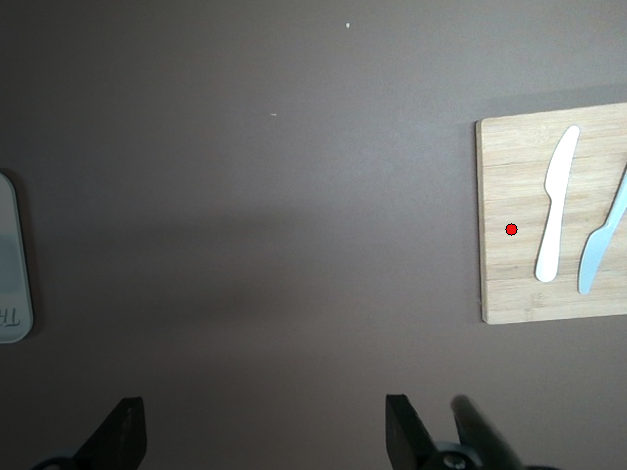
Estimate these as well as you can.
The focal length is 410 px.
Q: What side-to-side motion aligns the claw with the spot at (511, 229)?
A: 26.4 cm right.
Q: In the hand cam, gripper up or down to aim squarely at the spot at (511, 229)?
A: Up.
